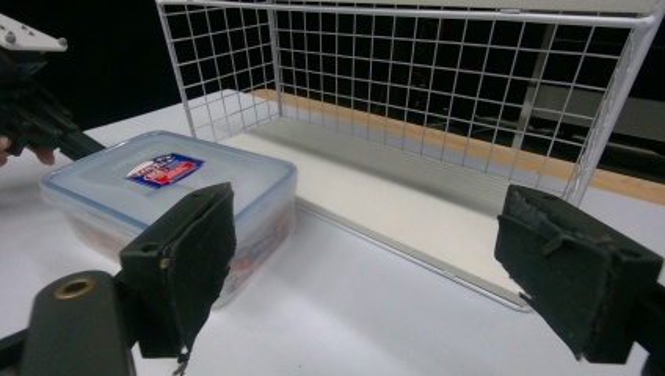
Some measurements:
closer to camera: the spot at pixel (560,343) or the spot at pixel (215,231)?
Answer: the spot at pixel (215,231)
What is the depth value of the spot at pixel (419,151), in cm?
Answer: 44.3 centimeters
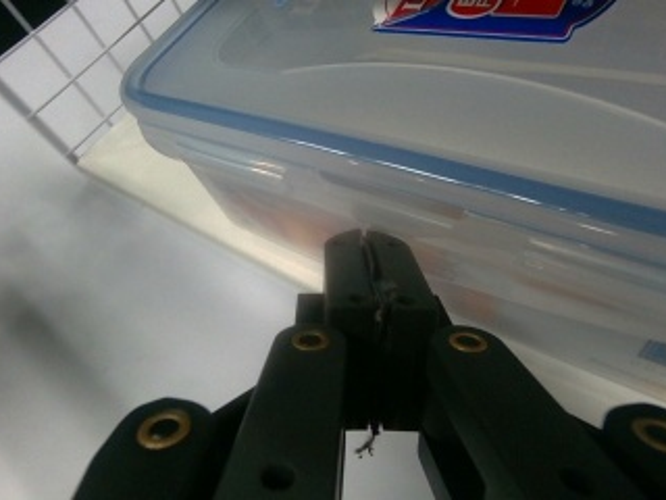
closer to camera: the spot at pixel (373,338) or the spot at pixel (223,340)?
Answer: the spot at pixel (373,338)
What is the depth value of the spot at pixel (356,401), in cm?
Answer: 8.3 centimeters
